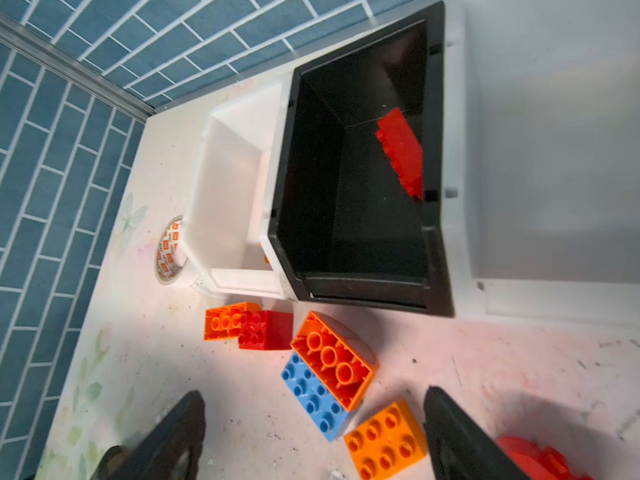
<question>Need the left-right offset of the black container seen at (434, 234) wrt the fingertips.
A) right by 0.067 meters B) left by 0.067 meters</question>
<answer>A) right by 0.067 meters</answer>
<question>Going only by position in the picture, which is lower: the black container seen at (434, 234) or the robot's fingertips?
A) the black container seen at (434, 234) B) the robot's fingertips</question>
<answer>B) the robot's fingertips</answer>
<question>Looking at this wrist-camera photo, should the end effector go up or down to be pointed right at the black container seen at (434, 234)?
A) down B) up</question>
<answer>B) up</answer>
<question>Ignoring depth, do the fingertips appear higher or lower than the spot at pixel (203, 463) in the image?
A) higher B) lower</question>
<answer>A) higher</answer>
